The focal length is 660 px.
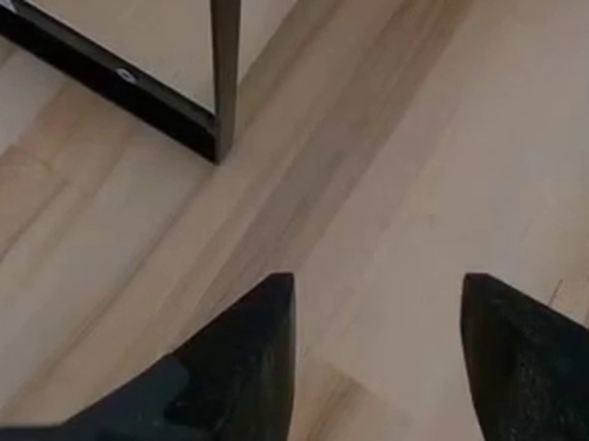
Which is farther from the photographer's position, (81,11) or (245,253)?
(245,253)

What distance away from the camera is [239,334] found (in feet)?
0.269

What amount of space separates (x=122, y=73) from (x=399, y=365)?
0.482 ft

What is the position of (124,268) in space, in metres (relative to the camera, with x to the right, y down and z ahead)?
(-0.063, 0.017, 0.247)

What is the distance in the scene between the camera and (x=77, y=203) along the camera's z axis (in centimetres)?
25.1

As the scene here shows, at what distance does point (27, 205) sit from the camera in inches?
9.77

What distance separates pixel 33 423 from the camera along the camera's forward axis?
232 millimetres

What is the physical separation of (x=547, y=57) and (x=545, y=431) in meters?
0.252

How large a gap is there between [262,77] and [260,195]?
5.0 cm

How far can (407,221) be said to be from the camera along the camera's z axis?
0.265m

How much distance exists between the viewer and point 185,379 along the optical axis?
0.071m

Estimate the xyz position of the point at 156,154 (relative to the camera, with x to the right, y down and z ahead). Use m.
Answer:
(-0.053, -0.026, 0.259)

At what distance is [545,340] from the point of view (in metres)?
0.079

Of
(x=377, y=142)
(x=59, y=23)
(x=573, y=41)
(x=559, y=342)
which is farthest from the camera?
(x=573, y=41)

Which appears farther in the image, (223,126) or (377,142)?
(377,142)

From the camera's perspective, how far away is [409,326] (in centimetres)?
25.5

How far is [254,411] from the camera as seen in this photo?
0.072m

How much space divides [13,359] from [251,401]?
193 mm

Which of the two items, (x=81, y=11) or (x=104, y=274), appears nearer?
(x=81, y=11)

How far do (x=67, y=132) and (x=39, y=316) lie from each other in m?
0.070

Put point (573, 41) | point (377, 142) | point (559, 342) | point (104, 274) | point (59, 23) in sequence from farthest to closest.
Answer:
point (573, 41), point (377, 142), point (104, 274), point (59, 23), point (559, 342)

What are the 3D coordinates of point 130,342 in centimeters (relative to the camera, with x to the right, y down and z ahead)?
(-5.9, 4.4, 24.2)

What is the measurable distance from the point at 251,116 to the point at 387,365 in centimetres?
11.2
